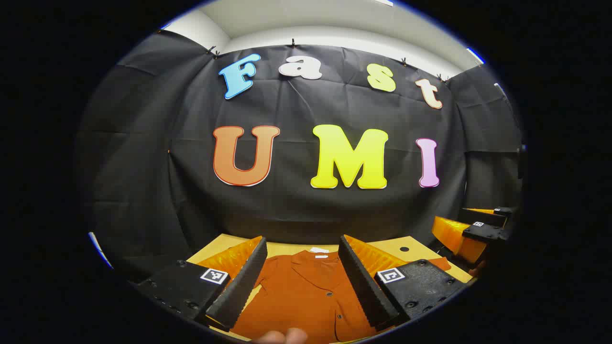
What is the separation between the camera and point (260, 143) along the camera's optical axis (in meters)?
0.545

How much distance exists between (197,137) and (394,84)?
3.182 feet

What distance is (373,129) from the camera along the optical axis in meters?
0.540

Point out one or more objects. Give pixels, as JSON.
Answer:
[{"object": "rust-orange button shirt", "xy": [306, 292]}, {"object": "wooden table", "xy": [401, 244]}]

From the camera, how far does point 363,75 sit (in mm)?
530

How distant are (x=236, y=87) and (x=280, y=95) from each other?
226mm

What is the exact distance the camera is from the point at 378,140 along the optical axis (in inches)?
21.46

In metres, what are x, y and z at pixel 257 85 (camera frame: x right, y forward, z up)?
(-0.208, 0.532, 0.451)

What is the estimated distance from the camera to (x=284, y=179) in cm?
56.1

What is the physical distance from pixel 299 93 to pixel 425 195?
76.2 centimetres

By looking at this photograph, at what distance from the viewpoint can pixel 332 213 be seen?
572mm

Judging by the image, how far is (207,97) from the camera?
53.5 centimetres

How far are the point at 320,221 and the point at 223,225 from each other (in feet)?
1.375

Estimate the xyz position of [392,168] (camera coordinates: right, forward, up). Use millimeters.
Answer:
(359, 554, 35)

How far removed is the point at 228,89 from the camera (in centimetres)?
52.7
